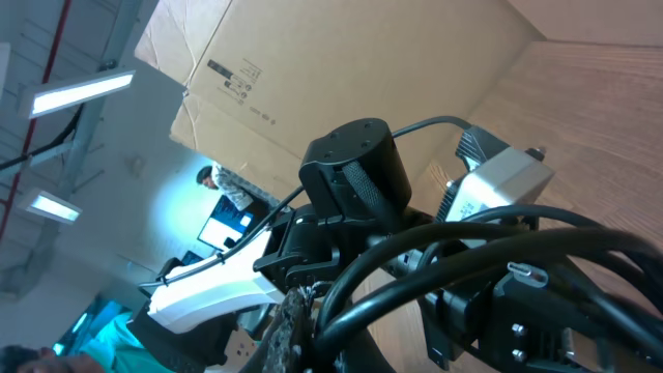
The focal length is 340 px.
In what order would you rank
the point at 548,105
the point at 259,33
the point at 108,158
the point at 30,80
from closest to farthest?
the point at 548,105 < the point at 259,33 < the point at 30,80 < the point at 108,158

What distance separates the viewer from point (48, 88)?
234.2cm

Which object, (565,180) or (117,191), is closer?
(565,180)

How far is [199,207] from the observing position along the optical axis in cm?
372.6

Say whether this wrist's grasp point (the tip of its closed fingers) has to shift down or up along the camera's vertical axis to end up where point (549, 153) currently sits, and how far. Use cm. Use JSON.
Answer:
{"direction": "up", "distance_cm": 8.9}

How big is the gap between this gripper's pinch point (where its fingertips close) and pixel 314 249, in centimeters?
18.6

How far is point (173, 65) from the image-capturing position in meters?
0.869

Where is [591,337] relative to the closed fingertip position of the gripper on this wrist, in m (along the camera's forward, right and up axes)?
(0.062, 0.123, -0.037)

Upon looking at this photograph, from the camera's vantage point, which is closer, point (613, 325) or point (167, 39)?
point (613, 325)

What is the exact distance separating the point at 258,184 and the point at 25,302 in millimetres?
4791

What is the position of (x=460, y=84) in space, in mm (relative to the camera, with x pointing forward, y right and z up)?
(883, 348, 264)

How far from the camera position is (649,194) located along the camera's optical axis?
0.414 metres

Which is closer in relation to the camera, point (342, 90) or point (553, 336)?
point (553, 336)

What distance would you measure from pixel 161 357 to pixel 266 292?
0.621ft

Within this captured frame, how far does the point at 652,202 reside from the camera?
40.5cm

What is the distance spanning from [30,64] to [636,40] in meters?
3.882

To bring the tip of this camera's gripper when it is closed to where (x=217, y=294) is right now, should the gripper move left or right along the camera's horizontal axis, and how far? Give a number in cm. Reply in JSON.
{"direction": "left", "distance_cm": 11.2}

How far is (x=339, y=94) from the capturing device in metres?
0.899

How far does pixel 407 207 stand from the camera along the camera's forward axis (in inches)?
10.07

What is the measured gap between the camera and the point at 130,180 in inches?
142.14

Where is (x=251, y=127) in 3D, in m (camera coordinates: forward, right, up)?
(0.935, -0.215, 0.157)

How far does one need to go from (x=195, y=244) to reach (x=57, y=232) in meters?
1.546

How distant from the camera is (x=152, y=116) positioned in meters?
3.404

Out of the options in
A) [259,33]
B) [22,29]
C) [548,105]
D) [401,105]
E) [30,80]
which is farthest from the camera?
[30,80]

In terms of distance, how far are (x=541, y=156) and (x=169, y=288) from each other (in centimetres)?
38.0

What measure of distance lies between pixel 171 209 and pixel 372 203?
12.912 feet

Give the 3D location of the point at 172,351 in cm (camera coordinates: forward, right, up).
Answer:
(38.5, -18.0, -19.3)
